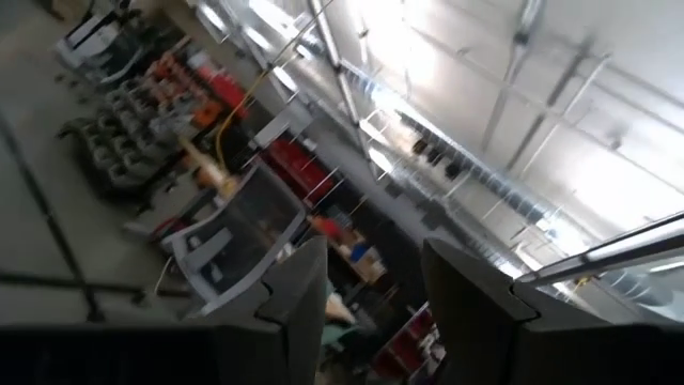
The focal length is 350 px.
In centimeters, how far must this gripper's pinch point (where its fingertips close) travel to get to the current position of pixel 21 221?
239.7

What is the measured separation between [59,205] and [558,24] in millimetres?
3329

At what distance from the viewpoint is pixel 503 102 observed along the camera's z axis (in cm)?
298.3

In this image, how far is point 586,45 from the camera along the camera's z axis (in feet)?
6.880

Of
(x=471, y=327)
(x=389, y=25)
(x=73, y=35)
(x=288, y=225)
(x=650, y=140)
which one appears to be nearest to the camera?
(x=471, y=327)

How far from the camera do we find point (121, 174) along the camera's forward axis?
2666 mm

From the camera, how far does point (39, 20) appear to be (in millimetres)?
4142

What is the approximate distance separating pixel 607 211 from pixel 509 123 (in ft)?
3.546

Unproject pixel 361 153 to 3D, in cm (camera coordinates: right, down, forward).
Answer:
(24.7, -59.2, 487.5)

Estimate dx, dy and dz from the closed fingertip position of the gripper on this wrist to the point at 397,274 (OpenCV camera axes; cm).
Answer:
(58.3, 86.3, 377.4)

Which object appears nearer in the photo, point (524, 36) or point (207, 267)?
point (207, 267)

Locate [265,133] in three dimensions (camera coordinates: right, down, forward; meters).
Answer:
(-1.120, -0.890, 4.934)

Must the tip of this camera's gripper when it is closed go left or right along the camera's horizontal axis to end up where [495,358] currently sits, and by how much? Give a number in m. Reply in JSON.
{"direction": "right", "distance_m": 0.019}

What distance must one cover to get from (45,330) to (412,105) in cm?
398.4

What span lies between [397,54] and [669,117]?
2417 mm

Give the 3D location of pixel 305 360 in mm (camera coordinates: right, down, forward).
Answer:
(-8, 36, 74)

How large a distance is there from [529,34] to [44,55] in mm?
4968

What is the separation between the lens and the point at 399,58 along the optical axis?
3741 mm

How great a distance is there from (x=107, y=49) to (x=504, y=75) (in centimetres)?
417.7

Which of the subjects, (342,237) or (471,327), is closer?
(471,327)

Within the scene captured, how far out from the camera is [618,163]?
7.971 ft

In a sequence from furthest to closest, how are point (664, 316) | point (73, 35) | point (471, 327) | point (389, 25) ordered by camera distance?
point (73, 35) → point (389, 25) → point (664, 316) → point (471, 327)

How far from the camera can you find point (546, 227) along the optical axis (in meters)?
3.170

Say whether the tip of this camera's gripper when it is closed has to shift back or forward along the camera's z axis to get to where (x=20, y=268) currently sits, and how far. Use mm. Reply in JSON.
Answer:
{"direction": "forward", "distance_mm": 1459}

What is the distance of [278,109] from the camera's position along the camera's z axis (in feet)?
16.595

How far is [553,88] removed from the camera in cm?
250.4

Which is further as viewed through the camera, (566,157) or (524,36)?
(566,157)
